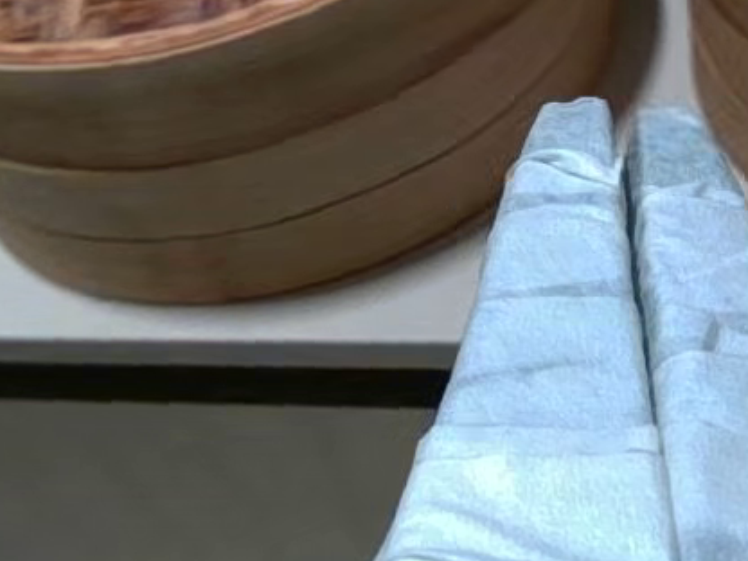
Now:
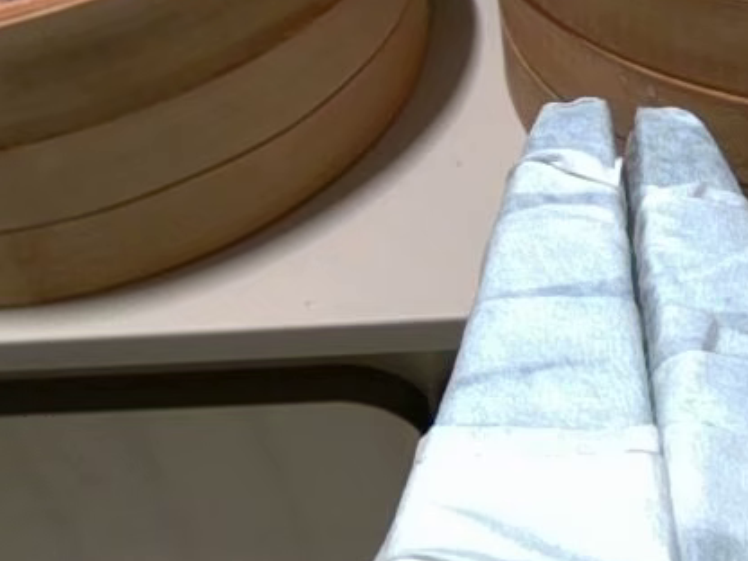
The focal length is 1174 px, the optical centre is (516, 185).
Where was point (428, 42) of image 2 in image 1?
[611, 44]
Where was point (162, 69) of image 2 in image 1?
[349, 88]
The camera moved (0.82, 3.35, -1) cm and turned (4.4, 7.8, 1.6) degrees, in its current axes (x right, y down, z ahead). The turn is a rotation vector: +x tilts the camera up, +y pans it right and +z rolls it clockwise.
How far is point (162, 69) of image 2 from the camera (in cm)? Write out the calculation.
Match in image 1: (349, 88)
Lens distortion: small
With the camera's turn undone = (349, 88) rotated by (-4.4, -7.8, -1.6) degrees = (181, 184)
Disparity in y = 184 − 69 = 115 px
Pixels from centre = 184 − 185 = -1 px
Depth = (focal length × move down − pixels from centre × move ahead) ÷ disparity = (1174 × 3.35 − (-1) × (-1)) ÷ 115 = (3932.9 − 1) ÷ 115 = 3931.9 ÷ 115 = 34.2 cm
